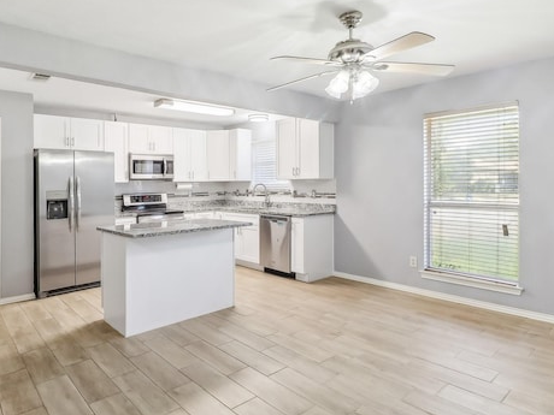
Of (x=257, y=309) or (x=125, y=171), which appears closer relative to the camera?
(x=257, y=309)

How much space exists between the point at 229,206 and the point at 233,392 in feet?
16.6

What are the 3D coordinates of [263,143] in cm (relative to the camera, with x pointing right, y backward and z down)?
(-25, -666, -113)

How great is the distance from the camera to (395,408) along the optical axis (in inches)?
91.6

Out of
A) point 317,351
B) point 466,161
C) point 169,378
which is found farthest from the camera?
point 466,161

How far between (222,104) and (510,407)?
335cm

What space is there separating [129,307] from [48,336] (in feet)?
2.51

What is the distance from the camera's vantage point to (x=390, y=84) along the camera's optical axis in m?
4.55

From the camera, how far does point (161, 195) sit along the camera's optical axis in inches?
243

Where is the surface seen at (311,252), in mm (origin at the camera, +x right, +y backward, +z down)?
(456, -5210, 605)

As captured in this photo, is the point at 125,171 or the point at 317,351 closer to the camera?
the point at 317,351

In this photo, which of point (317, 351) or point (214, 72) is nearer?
point (317, 351)

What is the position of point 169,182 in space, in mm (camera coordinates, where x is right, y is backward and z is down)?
(-1890, -6475, -442)

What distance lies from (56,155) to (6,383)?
2.76 m

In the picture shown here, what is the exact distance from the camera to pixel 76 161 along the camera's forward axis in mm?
4525

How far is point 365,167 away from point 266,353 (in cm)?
299

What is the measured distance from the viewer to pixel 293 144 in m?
5.59

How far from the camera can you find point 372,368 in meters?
2.80

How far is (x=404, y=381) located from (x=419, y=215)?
2.44 m

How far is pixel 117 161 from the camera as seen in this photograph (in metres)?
5.46

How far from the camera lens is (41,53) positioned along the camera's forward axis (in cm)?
264

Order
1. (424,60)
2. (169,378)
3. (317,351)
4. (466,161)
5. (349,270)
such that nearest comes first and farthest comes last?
(169,378)
(317,351)
(424,60)
(466,161)
(349,270)

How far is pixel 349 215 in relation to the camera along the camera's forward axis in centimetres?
533
